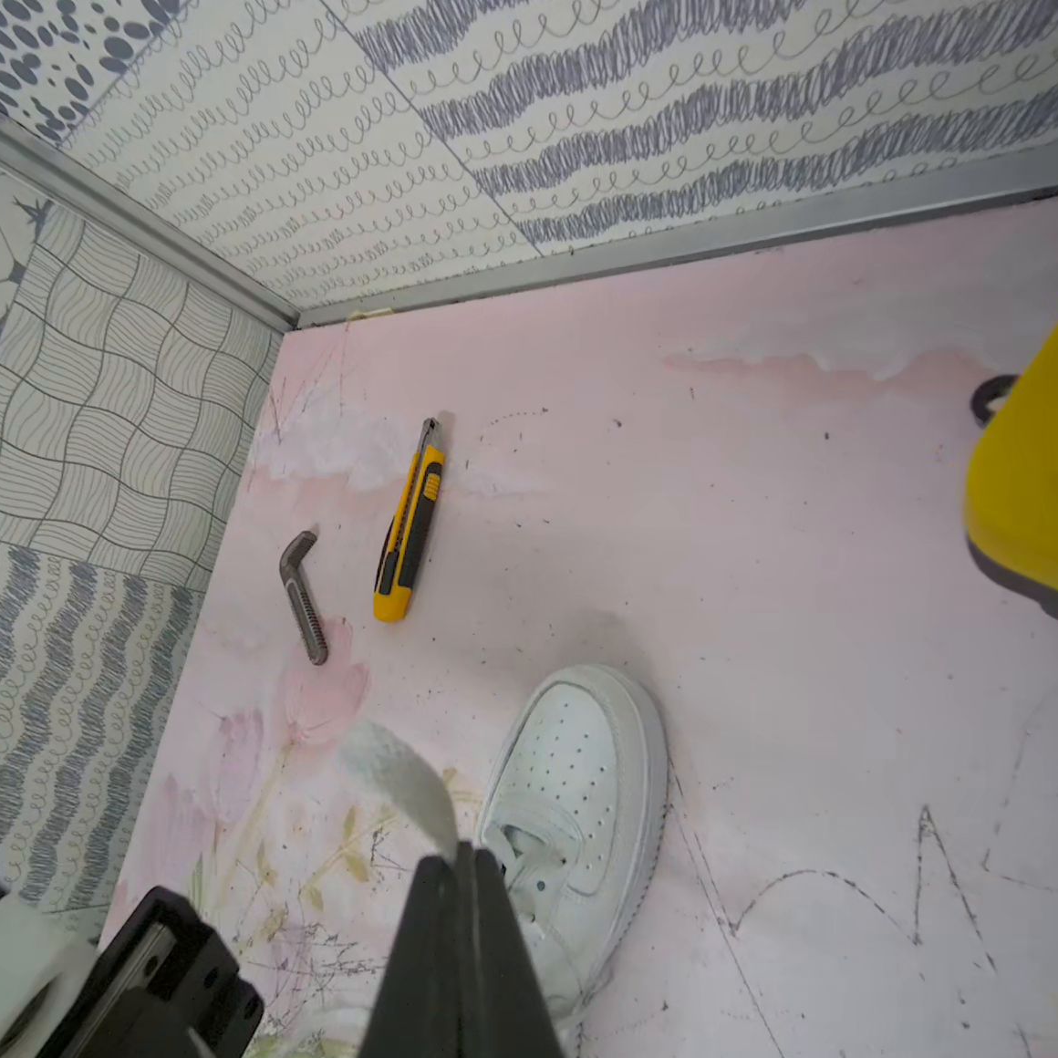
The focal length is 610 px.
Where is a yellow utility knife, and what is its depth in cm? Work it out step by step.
Position in the image: (406, 541)
Opposite edges: (383, 620), (438, 422)
Span in the image = sqrt((438 - 383)**2 + (620 - 422)**2) = 205 px
Actual span ~ 15.4 cm
Distance from the camera = focal length * actual span / span in the image = 610 * 15.4 / 205 = 45.8 cm
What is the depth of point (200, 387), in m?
0.72
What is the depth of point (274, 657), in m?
0.58
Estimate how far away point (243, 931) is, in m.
0.51
